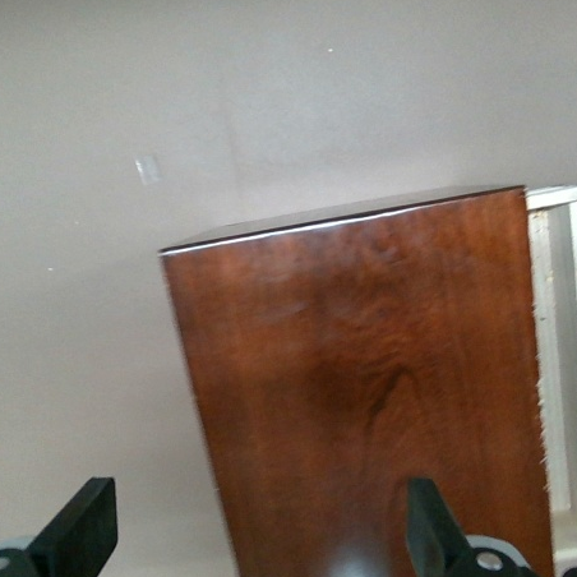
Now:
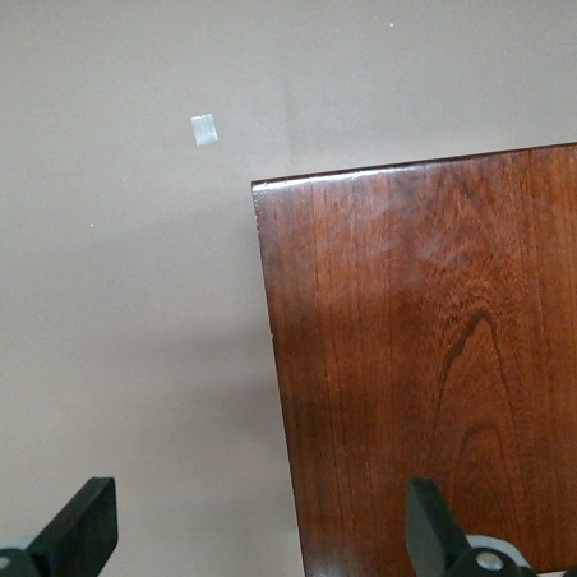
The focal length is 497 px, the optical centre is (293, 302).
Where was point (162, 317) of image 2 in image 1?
[125, 354]
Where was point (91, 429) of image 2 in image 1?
[67, 461]
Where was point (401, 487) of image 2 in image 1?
[334, 536]
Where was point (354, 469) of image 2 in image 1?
[286, 520]
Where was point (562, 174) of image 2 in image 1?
[476, 224]
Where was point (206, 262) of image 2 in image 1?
[162, 299]
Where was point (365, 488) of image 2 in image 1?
[299, 538]
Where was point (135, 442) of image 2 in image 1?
[110, 472]
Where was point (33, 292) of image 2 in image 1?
[1, 335]
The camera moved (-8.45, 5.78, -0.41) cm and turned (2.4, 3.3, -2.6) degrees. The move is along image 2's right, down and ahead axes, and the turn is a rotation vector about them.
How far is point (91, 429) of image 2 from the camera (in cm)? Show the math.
Same point in image 1: (67, 461)
Lens distortion: small
With the camera's turn undone = (67, 461) rotated by (-2.4, -3.3, 2.6) degrees = (20, 478)
Shift in x = 20 − 91 = -71 px
Pixels from centre = 20 − 293 = -273 px
Depth = (focal length × move right − pixels from centre × move ahead) ÷ shift = (497 × (-8.45) − (-273) × (-0.41)) ÷ (-71) = (-4199.65 − 111.93) ÷ (-71) = -4311.58 ÷ (-71) = 60.7 cm
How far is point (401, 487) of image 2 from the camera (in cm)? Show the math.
Same point in image 1: (334, 536)
Lens distortion: small
With the camera's turn undone = (334, 536) rotated by (-2.4, -3.3, 2.6) degrees = (295, 562)
Shift in x = 295 − 401 = -106 px
Pixels from centre = 295 − 293 = 2 px
Depth = (focal length × move right − pixels from centre × move ahead) ÷ shift = (497 × (-8.45) − 2 × (-0.41)) ÷ (-106) = (-4199.65 − (-0.82)) ÷ (-106) = -4198.83 ÷ (-106) = 39.6 cm
